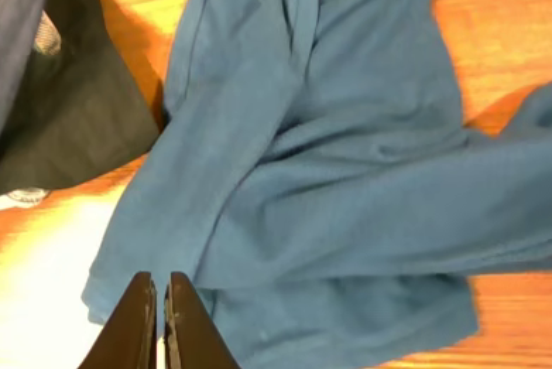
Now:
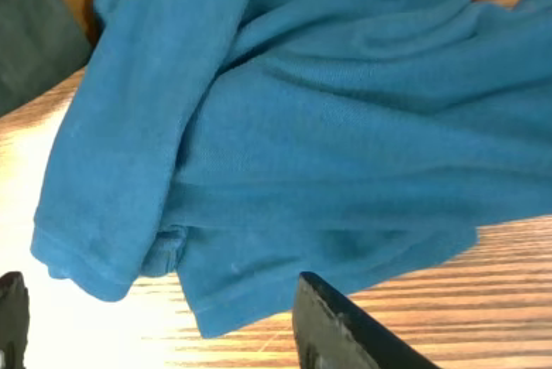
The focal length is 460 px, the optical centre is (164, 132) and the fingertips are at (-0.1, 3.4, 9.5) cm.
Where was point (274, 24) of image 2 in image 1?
[308, 133]
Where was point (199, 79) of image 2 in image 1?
[242, 167]
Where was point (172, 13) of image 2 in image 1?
[226, 115]
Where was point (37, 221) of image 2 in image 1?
[92, 271]
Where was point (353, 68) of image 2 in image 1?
[368, 168]
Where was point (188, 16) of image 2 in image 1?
[238, 118]
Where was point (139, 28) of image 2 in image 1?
[197, 124]
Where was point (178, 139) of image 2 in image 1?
[218, 211]
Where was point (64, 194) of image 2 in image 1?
[117, 249]
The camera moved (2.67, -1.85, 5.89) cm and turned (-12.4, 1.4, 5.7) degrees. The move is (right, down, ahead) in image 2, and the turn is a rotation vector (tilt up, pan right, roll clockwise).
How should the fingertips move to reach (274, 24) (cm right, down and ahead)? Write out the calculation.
Same point in image 1: (308, 133)
Lens distortion: small
Corrected for the turn = (308, 133) rotated by (12.4, -1.4, -5.7) degrees = (294, 18)
Shift in x = 294 − 274 = 20 px
Pixels from centre = 294 − 164 = 130 px
Depth = (focal length × move right − pixels from centre × move ahead) ÷ shift = (460 × 2.67 − 130 × 5.89) ÷ 20 = (1228.2 − 765.7) ÷ 20 = 462.5 ÷ 20 = 23.1 cm
Right of the camera = (x − centre x) × depth ÷ focal length = (274 − 164) × 23.1 ÷ 460 = 5.5 cm
Down from the camera = (y − centre y) × depth ÷ focal length = (24 − 132) × 23.1 ÷ 460 = -5.4 cm
Offset = (right, down, depth) − fingertips = (5.5, -5.4, 23.1) − (-0.1, 3.4, 9.5) = (5.6, -8.8, 13.6) cm
If I closed now, would that point be between the fingertips? no
